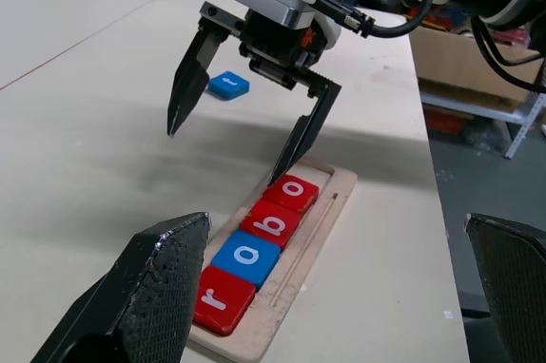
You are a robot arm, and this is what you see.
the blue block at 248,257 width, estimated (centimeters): 3.4
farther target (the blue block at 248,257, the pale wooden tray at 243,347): blue block
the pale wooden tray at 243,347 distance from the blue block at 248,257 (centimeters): 5.5
